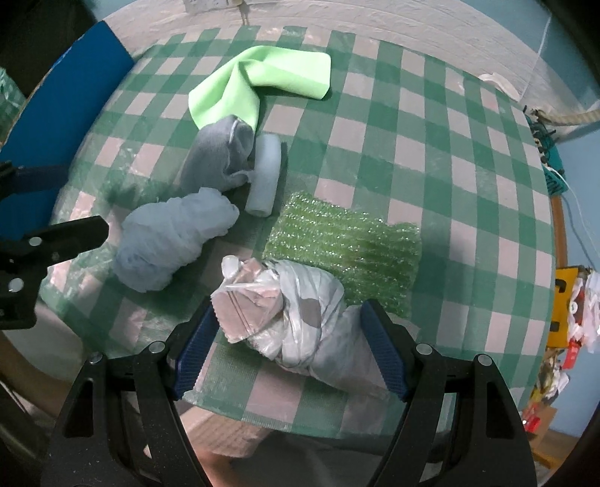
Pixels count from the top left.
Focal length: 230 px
Between the desk at column 431, row 157 and the green cloth at column 258, row 82, the distance is 17 centimetres.
Measured from the camera, the green bubble wrap at column 348, row 244 is 15 centimetres away.
The camera sees the grey sock roll at column 217, row 157 at a depth of 14 centimetres.
In the comparison between the green cloth at column 258, row 82 and the surface at column 208, row 304, the closer to the camera is the surface at column 208, row 304.
Between the grey sock roll at column 217, row 157 and the white roll at column 265, row 174, the distance is 4 centimetres.
